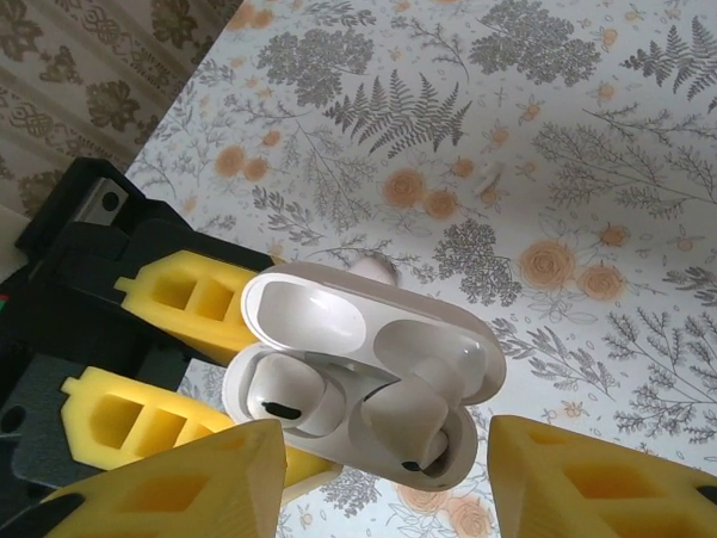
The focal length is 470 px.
After a quarter turn clockwise of the image, which of the earbud @ (288, 391) or the lid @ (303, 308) lies closer to the right edge?
the lid

A scan reads the image's pixels row by row starting from the bottom. Which does it reach first, the earbud @ (288, 391) or the lid?
the earbud

